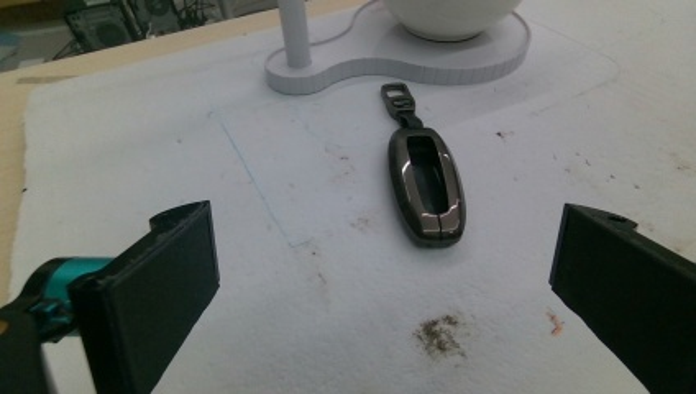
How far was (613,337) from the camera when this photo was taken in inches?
2.97

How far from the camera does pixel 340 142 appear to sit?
0.254 meters

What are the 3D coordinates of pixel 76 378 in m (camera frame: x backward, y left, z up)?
(-0.155, 0.119, -0.079)

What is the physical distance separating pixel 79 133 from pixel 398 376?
0.277 meters

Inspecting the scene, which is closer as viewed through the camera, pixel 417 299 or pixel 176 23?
pixel 417 299

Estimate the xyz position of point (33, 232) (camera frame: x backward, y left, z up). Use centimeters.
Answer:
(-20.6, 18.3, -2.0)

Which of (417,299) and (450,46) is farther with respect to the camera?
(450,46)

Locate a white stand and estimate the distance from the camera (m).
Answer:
(394, 63), 0.300 m

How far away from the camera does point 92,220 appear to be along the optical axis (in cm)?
21.1

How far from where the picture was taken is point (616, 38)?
0.350 m

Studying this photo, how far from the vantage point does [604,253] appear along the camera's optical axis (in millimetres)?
76

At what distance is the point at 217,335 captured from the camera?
0.166 m

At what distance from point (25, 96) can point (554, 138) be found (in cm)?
45.4

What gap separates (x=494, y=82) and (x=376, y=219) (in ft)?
0.584

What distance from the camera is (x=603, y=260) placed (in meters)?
0.077

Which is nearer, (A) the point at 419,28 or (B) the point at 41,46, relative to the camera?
(A) the point at 419,28

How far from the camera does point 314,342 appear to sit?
0.164 m

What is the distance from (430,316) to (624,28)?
1.268 ft
